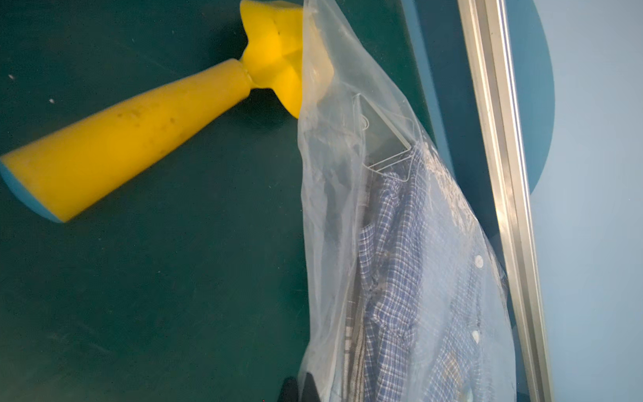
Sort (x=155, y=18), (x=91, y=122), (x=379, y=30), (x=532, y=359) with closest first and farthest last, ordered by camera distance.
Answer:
(x=91, y=122) → (x=155, y=18) → (x=379, y=30) → (x=532, y=359)

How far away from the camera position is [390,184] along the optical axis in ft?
0.749

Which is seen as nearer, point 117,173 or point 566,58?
point 117,173

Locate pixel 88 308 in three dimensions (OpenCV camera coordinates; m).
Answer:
(-0.099, 0.043, 0.102)

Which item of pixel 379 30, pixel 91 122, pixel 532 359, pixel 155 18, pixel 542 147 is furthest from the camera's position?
pixel 532 359

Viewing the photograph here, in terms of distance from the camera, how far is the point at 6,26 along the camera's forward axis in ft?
0.299

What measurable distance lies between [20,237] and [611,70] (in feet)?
1.462

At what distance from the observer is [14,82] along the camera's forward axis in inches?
3.59

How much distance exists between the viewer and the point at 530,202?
378mm

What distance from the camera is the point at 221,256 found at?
0.481 ft

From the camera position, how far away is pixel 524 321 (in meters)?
0.411

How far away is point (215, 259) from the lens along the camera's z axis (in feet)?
0.472

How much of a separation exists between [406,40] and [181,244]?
326 mm

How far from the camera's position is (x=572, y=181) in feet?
1.117

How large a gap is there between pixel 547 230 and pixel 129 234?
479 millimetres

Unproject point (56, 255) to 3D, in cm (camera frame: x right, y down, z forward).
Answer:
(-10.7, 2.0, 9.6)

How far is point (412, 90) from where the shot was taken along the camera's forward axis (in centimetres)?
33.2

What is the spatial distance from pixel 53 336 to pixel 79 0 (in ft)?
0.428

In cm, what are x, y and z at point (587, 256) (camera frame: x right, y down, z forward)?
(34.7, 6.9, 37.3)

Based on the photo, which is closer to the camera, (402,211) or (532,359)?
(402,211)

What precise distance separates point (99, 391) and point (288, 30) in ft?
0.642

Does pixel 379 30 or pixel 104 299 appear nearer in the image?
pixel 104 299

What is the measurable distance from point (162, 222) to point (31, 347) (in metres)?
0.063
